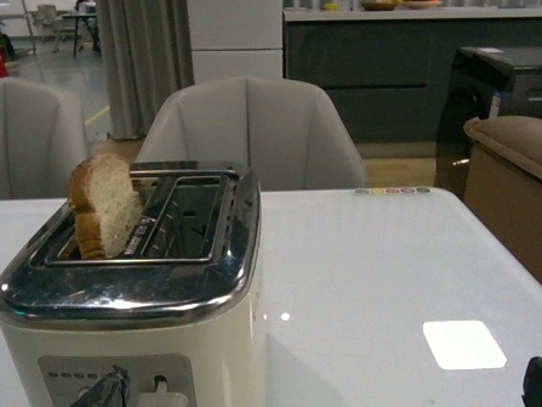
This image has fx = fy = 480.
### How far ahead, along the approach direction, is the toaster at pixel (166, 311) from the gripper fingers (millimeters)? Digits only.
132

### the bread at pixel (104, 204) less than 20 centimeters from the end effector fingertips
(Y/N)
N

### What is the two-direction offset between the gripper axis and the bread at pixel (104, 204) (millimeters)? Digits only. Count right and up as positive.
-122, -61

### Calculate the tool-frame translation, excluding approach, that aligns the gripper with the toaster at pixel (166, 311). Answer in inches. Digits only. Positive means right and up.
-2.4, -3.1

